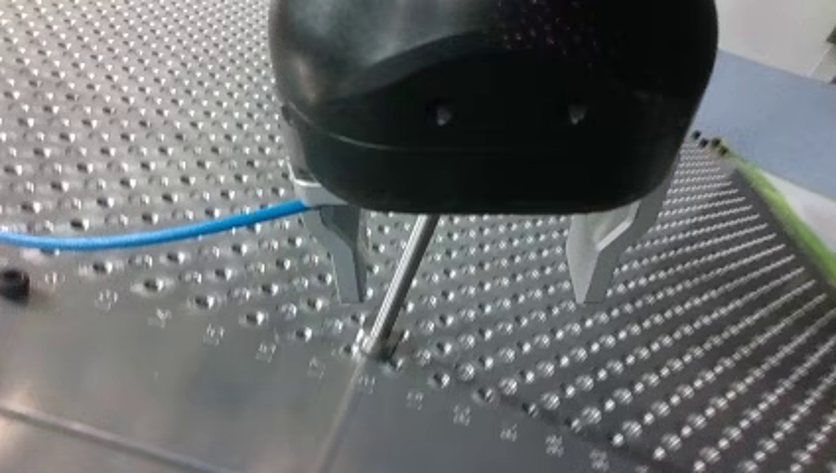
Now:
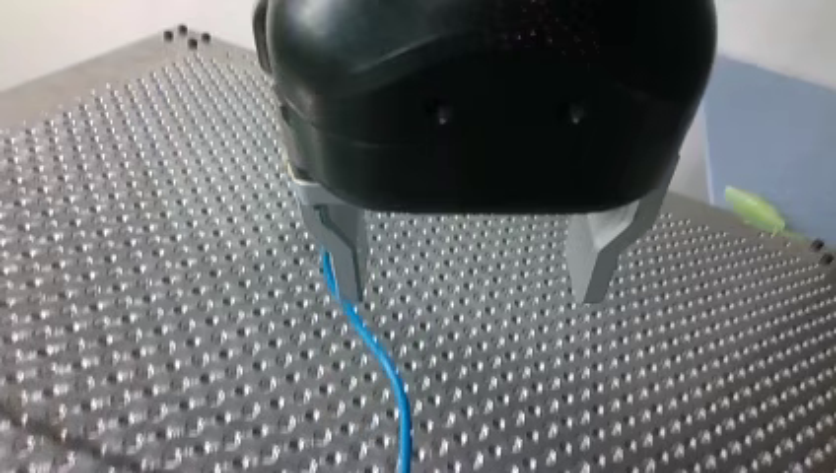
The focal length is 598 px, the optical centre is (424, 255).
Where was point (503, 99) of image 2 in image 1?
on the gripper
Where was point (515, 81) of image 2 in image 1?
on the gripper
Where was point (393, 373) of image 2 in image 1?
hidden
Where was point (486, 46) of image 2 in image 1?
on the gripper
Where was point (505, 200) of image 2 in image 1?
on the gripper
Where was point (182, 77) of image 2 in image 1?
out of view
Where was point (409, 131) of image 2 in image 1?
on the gripper
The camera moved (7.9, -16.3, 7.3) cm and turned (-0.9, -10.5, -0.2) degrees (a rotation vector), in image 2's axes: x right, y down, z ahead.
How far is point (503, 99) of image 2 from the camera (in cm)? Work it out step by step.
In image 1: it moves with the camera, so can't triangulate
Estimated depth ≈ 7.9 cm
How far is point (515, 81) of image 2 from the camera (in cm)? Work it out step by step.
In image 1: it moves with the camera, so can't triangulate
Estimated depth ≈ 7.7 cm
